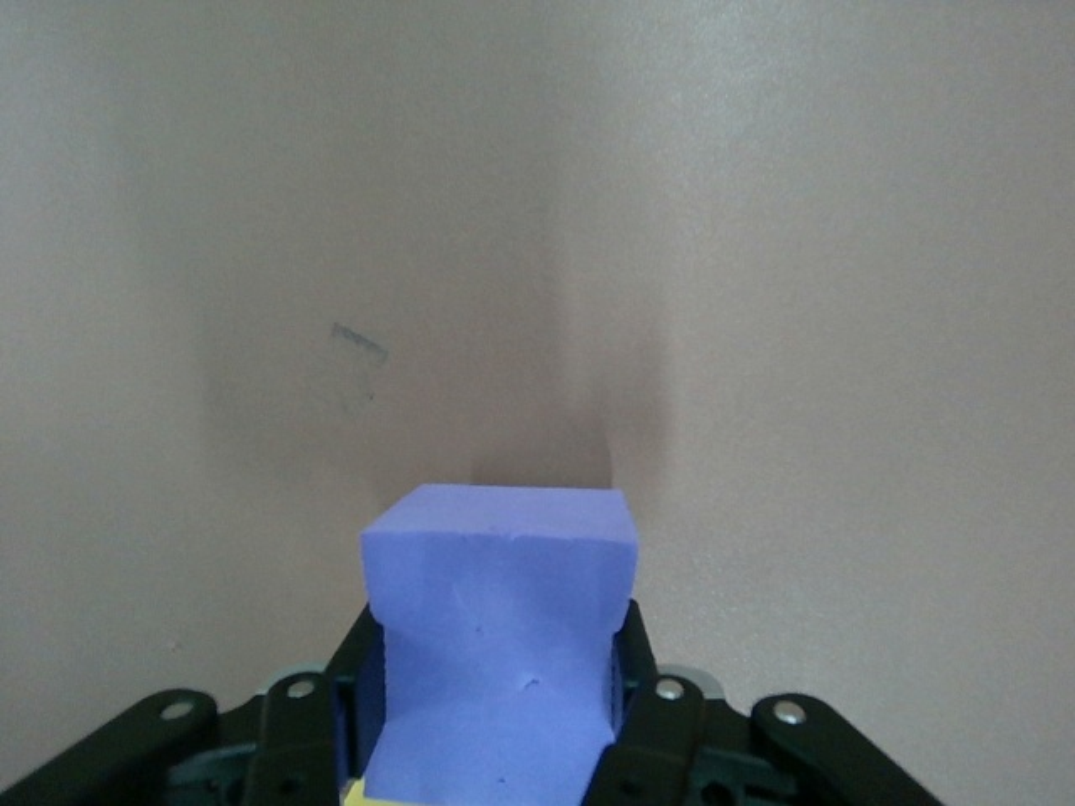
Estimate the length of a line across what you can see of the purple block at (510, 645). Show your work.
Actual span ≈ 4.7 cm
Endpoints: (385, 645), (610, 645)
Span in the image = 610 - 385 = 225 px
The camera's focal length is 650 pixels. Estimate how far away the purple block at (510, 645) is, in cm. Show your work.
Depth = focal length · actual span / span in the image = 650 · 4.7 / 225 = 13.6 cm
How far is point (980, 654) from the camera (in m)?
0.197
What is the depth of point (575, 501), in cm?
17.4
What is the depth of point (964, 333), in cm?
19.2
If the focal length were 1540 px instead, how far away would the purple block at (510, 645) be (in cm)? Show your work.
Depth = focal length · actual span / span in the image = 1540 · 4.7 / 225 = 32.2 cm
